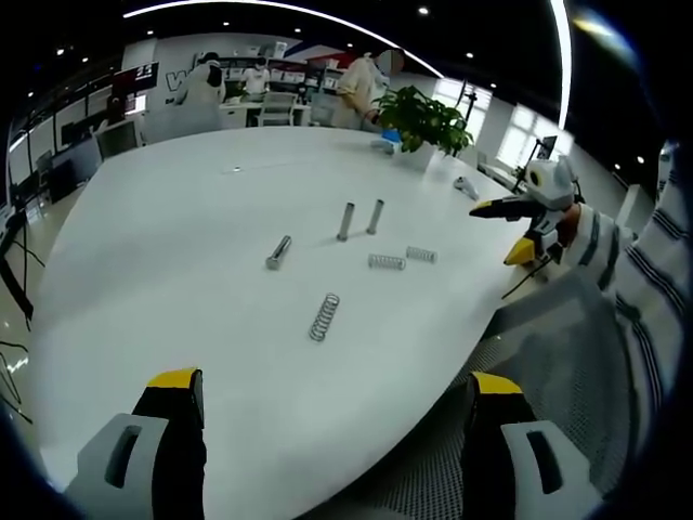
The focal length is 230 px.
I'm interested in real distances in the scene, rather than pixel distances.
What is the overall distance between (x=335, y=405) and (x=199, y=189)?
0.453 m

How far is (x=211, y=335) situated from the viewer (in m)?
0.188

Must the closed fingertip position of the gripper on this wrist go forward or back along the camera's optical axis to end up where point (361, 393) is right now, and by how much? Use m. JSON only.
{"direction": "forward", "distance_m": 0.065}

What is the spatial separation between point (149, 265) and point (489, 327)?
493mm

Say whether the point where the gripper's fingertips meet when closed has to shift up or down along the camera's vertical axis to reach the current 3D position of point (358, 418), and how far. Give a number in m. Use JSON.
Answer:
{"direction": "down", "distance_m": 0.067}

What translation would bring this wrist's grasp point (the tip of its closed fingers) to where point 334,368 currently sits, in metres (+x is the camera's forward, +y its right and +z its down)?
(0.079, -0.009, 0.032)

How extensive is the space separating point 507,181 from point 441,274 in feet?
11.287

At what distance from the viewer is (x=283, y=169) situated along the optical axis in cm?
52.2

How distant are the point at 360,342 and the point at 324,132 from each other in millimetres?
1154

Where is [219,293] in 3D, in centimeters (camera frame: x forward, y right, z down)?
(22.6, -13.2, 2.6)

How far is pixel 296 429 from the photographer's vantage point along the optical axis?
0.480 feet

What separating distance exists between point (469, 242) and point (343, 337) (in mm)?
383

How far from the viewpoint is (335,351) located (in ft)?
0.682

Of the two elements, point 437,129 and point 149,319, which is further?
point 437,129

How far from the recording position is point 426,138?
705mm

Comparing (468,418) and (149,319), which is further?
(149,319)

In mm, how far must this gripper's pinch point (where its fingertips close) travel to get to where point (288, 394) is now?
83

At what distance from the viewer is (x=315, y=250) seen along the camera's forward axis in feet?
1.024

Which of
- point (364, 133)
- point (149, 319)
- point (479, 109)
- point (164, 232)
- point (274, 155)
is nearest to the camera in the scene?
point (149, 319)

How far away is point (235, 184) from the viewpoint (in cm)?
42.1

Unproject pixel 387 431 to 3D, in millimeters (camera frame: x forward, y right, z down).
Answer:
(156, 40, 138)

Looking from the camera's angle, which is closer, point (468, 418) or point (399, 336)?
point (468, 418)

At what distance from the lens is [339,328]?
0.228 meters

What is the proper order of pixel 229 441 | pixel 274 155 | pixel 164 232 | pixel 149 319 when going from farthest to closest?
1. pixel 274 155
2. pixel 164 232
3. pixel 149 319
4. pixel 229 441

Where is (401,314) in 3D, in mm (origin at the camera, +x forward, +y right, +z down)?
(258, 72, 53)

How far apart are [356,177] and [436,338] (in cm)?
47.1

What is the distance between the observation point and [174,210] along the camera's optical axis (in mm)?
317
